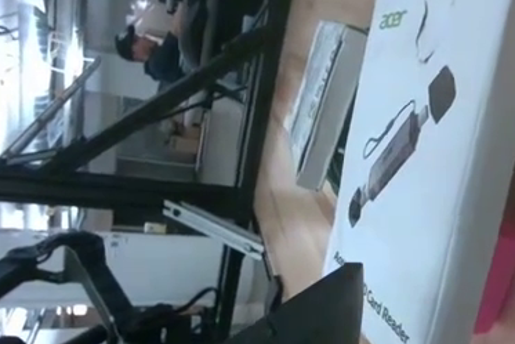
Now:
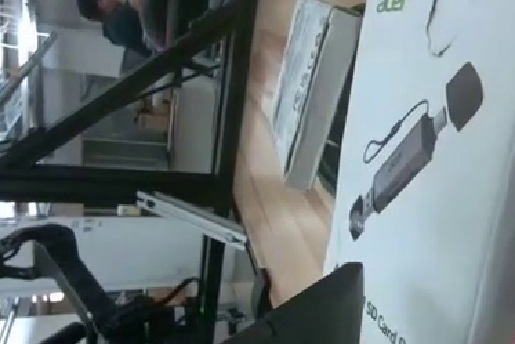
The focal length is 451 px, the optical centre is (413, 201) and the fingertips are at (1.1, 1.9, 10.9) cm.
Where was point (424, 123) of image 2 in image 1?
[411, 119]
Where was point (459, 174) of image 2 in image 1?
[435, 160]
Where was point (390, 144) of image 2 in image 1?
[384, 140]
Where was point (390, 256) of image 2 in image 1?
[380, 237]
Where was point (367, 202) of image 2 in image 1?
[364, 192]
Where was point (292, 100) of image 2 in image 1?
[307, 109]
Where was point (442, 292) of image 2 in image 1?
[418, 271]
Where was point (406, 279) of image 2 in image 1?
[392, 261]
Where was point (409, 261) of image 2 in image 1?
[396, 245]
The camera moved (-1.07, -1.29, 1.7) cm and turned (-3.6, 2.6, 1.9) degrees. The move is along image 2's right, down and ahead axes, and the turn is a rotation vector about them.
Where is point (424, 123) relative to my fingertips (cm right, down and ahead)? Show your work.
Same point in image 1: (411, 119)
Lens distortion: small
Corrected for the turn = (411, 119) rotated by (3.6, -2.6, -1.9) degrees = (387, 90)
Parallax in x = 387 - 424 = -37 px
Pixels from centre = 387 - 413 = -26 px
Depth = (focal length * move right - pixels from centre * move ahead) / parallax = (451 * (-1.07) - (-26) * 1.7) / (-37) = (-482.57 - (-44.2)) / (-37) = -438.37 / (-37) = 11.8 cm
Right of the camera = (x - centre x) * depth / focal length = (424 - 413) * 11.8 / 451 = 0.3 cm
Down from the camera = (y - centre y) * depth / focal length = (123 - 201) * 11.8 / 451 = -2.0 cm
From the fingertips = (right, down, depth) - fingertips = (0.3, -2.0, 11.8) - (1.1, 1.9, 10.9) = (-0.8, -3.9, 0.9) cm
Would the fingertips close on that exact spot? no
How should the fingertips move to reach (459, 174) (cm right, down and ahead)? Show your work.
Same point in image 1: (435, 160)
Lens distortion: small
Corrected for the turn = (435, 160) rotated by (3.6, -2.6, -1.9) degrees = (413, 131)
Parallax in x = 413 - 459 = -46 px
Pixels from centre = 413 - 413 = 0 px
Depth = (focal length * move right - pixels from centre * move ahead) / parallax = (451 * (-1.07) - 0 * 1.7) / (-46) = (-482.57 - 0) / (-46) = -482.57 / (-46) = 10.5 cm
Right of the camera = (x - centre x) * depth / focal length = (459 - 413) * 10.5 / 451 = 1.1 cm
Down from the camera = (y - centre y) * depth / focal length = (174 - 201) * 10.5 / 451 = -0.6 cm
From the fingertips = (right, down, depth) - fingertips = (1.1, -0.6, 10.5) - (1.1, 1.9, 10.9) = (0.0, -2.5, -0.4) cm
Would the fingertips close on that exact spot? no
